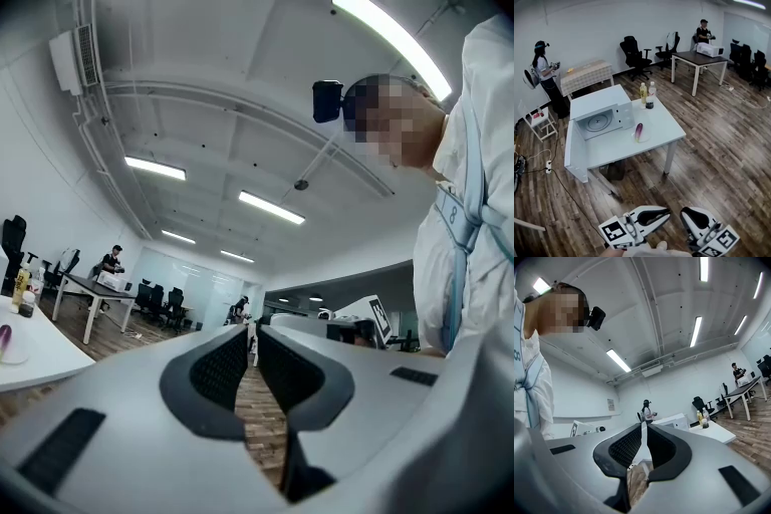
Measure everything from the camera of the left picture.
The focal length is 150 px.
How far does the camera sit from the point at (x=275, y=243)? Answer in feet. 18 feet
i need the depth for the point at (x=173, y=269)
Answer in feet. 17 feet
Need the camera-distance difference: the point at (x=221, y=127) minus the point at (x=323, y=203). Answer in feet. -4 feet
